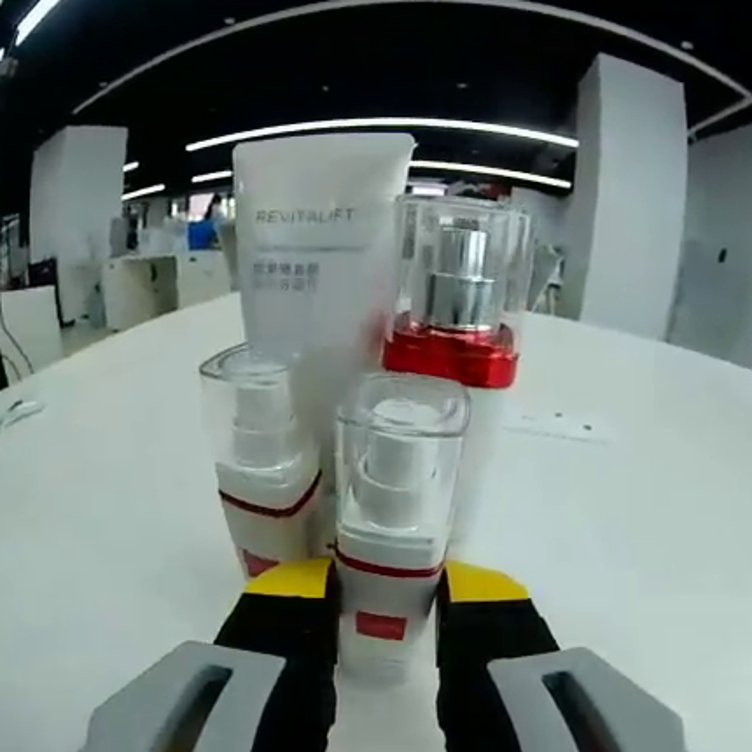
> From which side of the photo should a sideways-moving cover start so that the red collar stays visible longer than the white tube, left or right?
left
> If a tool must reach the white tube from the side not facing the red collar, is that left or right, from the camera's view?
left
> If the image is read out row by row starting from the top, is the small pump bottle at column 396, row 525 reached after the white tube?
yes
